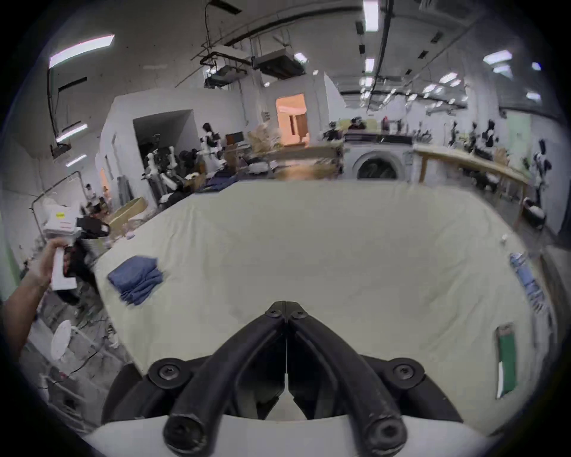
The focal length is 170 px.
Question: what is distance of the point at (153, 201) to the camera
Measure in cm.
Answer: 322.1

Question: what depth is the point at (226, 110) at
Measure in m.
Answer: 4.573

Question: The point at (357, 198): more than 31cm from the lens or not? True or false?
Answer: true

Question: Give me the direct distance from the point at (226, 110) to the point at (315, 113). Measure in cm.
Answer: 306.0

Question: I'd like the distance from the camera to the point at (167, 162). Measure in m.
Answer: 2.479

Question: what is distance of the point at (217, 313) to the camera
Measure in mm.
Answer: 298

